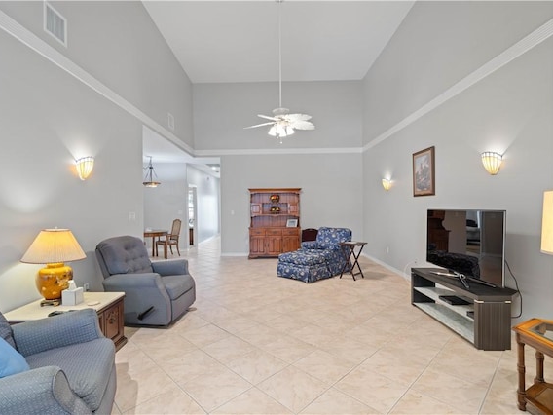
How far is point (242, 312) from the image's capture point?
12.1ft

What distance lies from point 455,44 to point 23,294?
585cm

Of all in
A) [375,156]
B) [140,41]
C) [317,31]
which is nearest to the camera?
[140,41]

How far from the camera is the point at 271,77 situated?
7624 mm

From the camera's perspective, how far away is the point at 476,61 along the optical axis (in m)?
3.57

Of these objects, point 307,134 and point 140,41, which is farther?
point 307,134

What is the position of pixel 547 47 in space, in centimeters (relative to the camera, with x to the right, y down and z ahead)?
(251, -149, 269)

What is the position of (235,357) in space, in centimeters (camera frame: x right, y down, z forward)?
(-39, 138, 258)

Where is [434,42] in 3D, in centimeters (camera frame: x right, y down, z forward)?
(244, -256, 443)

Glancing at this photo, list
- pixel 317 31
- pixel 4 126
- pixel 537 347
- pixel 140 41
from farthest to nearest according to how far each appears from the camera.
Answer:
pixel 317 31
pixel 140 41
pixel 4 126
pixel 537 347

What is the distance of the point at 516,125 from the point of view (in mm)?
3031

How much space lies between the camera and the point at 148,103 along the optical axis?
4.97 metres

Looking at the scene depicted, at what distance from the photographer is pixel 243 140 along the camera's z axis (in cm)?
790

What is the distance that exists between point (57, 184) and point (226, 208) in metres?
5.16

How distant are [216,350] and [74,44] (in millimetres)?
3645

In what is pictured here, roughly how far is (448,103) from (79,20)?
4.89 m

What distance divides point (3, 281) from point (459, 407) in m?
3.60

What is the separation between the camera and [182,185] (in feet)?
28.3

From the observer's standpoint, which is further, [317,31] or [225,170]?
[225,170]

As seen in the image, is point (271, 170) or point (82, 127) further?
point (271, 170)

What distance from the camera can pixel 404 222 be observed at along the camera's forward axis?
539 centimetres

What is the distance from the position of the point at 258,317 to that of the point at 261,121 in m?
5.84

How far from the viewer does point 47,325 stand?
1.81 metres
